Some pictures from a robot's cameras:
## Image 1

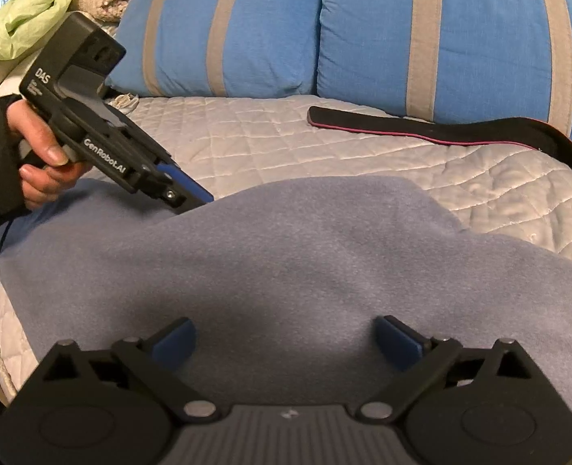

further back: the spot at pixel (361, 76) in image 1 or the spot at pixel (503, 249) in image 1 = the spot at pixel (361, 76) in image 1
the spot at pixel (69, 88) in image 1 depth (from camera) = 15.8 cm
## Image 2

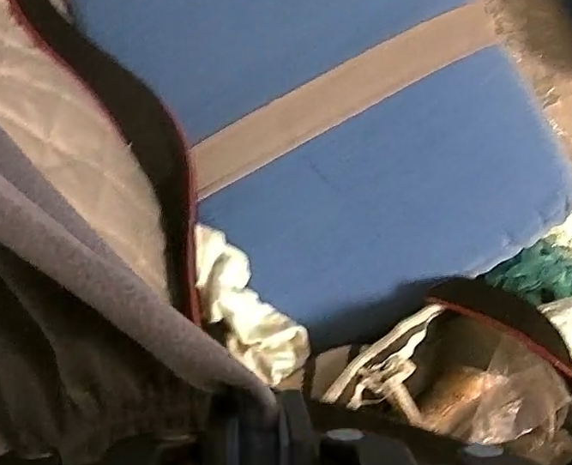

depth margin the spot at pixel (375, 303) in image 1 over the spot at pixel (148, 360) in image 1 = 8.3 cm
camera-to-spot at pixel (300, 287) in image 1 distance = 15.9 cm
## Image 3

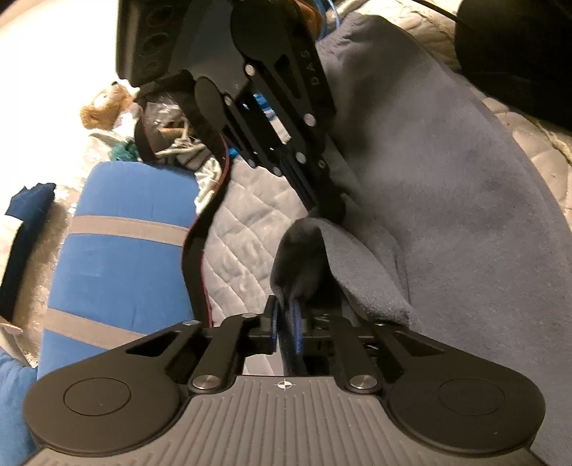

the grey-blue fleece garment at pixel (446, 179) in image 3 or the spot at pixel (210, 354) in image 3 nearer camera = the spot at pixel (210, 354) in image 3
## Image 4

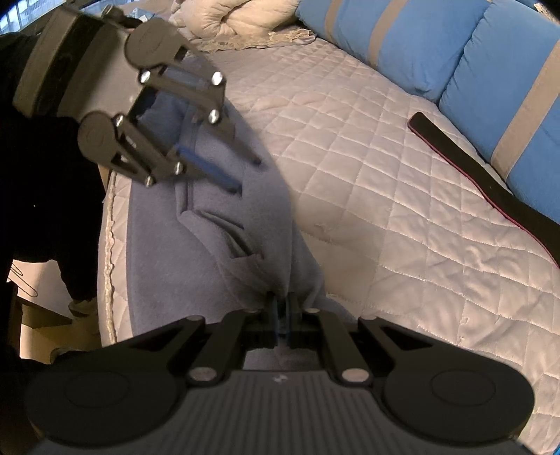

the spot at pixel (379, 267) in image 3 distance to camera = 12.7 cm
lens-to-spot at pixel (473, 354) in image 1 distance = 7.6 cm
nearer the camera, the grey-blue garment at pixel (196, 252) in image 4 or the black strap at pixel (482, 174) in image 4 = the grey-blue garment
